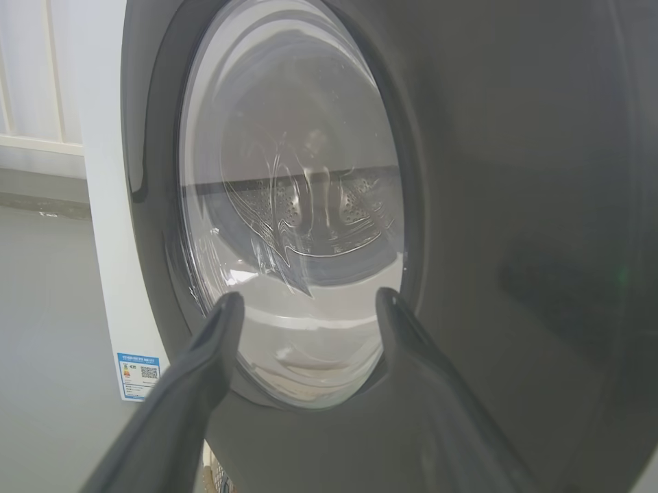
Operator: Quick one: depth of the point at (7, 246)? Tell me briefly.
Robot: The z-distance from the camera to the point at (7, 246) is 97.7 cm.
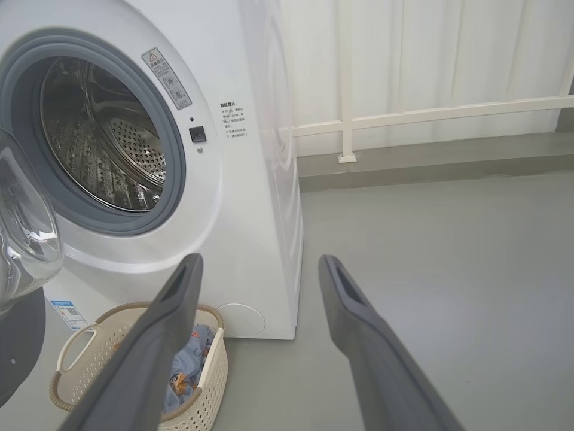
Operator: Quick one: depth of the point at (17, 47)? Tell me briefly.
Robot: The z-distance from the camera to the point at (17, 47) is 38.7 cm.
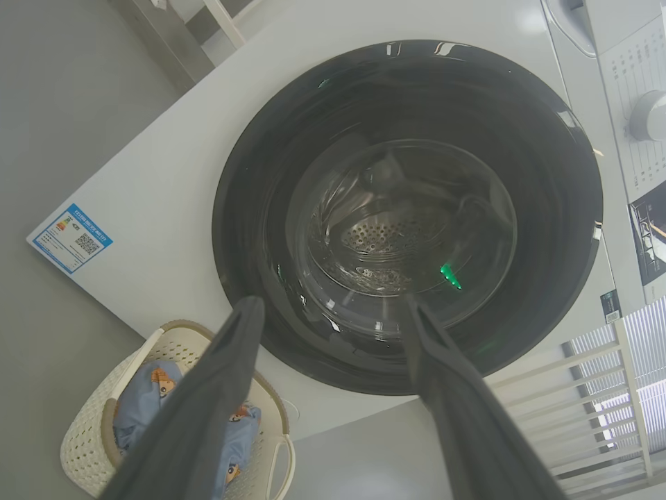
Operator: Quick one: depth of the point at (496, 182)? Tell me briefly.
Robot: The z-distance from the camera to the point at (496, 182) is 41.4 cm.
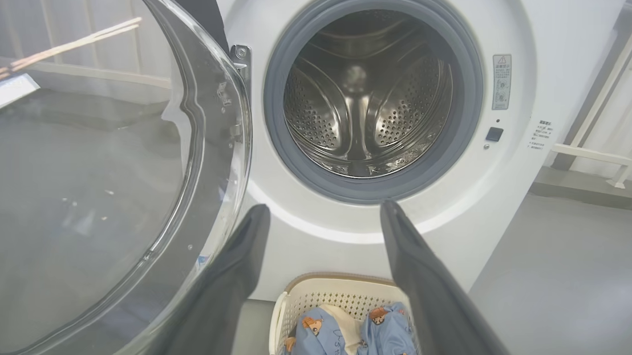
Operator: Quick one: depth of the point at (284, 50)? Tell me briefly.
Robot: The z-distance from the camera to the point at (284, 50) is 39.4 cm.
